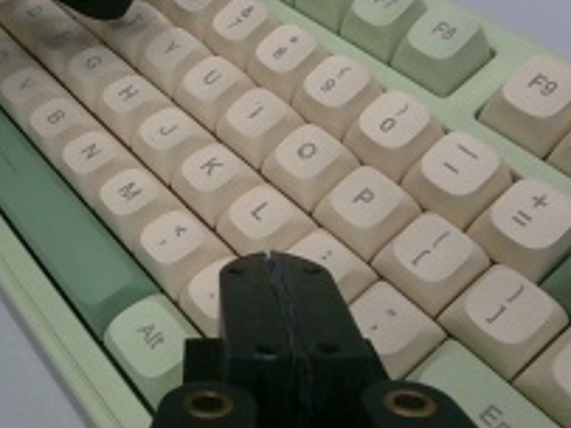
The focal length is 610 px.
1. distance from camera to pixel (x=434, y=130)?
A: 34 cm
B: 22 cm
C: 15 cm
C: 15 cm
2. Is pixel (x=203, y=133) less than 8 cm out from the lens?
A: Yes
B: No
B: No
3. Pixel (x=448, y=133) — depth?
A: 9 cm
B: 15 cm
B: 15 cm
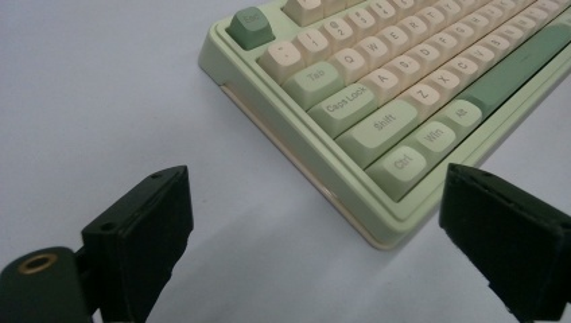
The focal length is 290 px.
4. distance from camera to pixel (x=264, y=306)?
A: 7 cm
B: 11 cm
B: 11 cm
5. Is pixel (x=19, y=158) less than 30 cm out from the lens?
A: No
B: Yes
B: Yes
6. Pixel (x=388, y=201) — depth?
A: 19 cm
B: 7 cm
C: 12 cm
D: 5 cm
C: 12 cm
